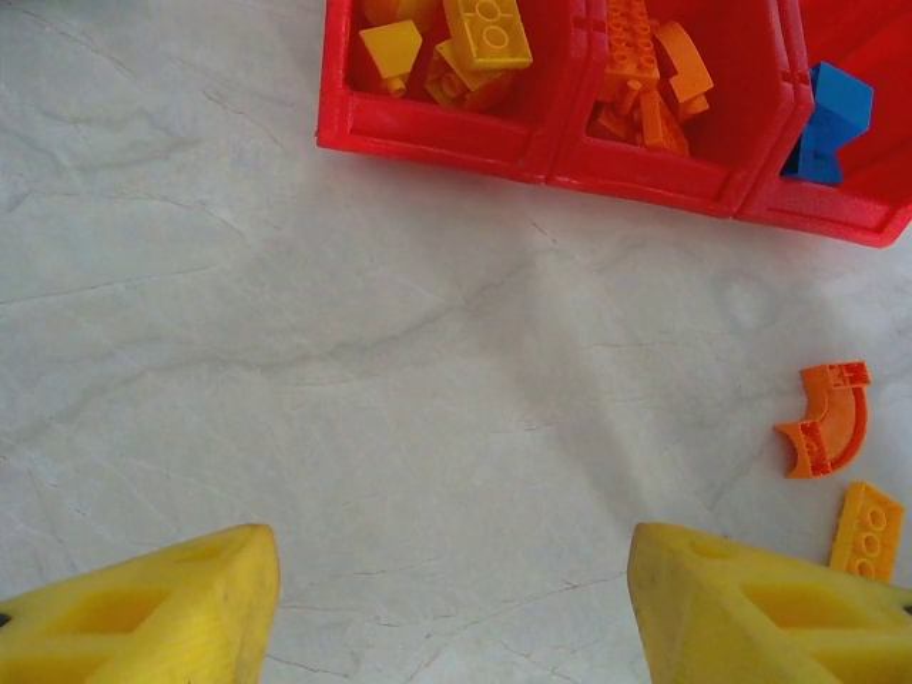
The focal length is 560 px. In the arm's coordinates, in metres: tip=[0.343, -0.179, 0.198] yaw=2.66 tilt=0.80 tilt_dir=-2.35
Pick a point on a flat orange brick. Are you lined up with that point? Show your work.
Flat orange brick: at (868, 532)
Going straight down, the gripper lands at: (334, 532)
Gap right in the picture ≈ 0.306 m
Gap up in the picture ≈ -0.004 m
Picture right, in the arm's axes = (cos(yaw), sin(yaw)) = (cos(2.66), sin(2.66)) = (-0.886, 0.463)
Picture up, in the arm's axes = (-sin(yaw), cos(yaw)) = (-0.463, -0.886)
Move = gap right × picture right + gap up × picture up = 0.306 × (-0.886, 0.463) + (-0.004) × (-0.463, -0.886) = (-0.269, 0.145) m
New position = tip + move = (0.343, -0.179) + (-0.269, 0.145) = (0.074, -0.034) m
Distance to move = √((-0.269)² + 0.145²) = 0.306 m
Lined up (within 0.02 m)? 0.306 ≥ 0.02, so no
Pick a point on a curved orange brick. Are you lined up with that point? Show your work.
Curved orange brick: at (825, 435)
Going straight down, the gripper lands at: (334, 532)
Gap right in the picture ≈ 0.283 m
Gap up in the picture ≈ 0.051 m
Picture right, in the arm's axes = (cos(yaw), sin(yaw)) = (cos(2.66), sin(2.66)) = (-0.886, 0.463)
Picture up, in the arm's axes = (-sin(yaw), cos(yaw)) = (-0.463, -0.886)
Move = gap right × picture right + gap up × picture up = 0.283 × (-0.886, 0.463) + 0.051 × (-0.463, -0.886) = (-0.274, 0.086) m
New position = tip + move = (0.343, -0.179) + (-0.274, 0.086) = (0.069, -0.093) m
Distance to move = √((-0.274)² + 0.086²) = 0.287 m
Lined up (within 0.02 m)? 0.287 ≥ 0.02, so no
